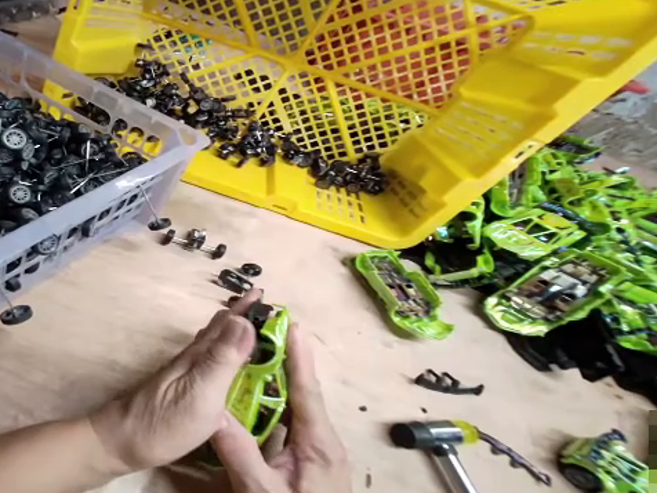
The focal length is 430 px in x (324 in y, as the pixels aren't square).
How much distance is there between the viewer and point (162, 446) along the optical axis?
0.638 feet

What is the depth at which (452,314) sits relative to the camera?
56.5 centimetres

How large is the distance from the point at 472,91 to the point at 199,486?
0.594m

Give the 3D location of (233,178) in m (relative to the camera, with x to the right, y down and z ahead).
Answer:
(-0.107, -0.108, 0.513)

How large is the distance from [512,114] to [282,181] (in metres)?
0.233

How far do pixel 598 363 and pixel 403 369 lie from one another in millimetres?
188

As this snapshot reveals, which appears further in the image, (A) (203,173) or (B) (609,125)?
(B) (609,125)

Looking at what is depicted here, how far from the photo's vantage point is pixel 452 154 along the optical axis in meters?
0.564

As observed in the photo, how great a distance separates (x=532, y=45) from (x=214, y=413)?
22.50 inches

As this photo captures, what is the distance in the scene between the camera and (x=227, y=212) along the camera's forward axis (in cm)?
48.3

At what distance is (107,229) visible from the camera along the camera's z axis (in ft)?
1.088

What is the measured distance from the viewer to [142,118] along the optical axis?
329 millimetres

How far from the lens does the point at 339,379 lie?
0.400 m

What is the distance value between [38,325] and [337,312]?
0.933ft

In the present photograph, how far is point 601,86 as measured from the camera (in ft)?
1.525

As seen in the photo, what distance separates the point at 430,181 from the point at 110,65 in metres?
0.433

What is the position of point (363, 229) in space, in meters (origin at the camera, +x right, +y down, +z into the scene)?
(0.033, -0.027, 0.558)

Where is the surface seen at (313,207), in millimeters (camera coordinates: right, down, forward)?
(-20, -64, 553)

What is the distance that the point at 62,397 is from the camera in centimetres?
25.2
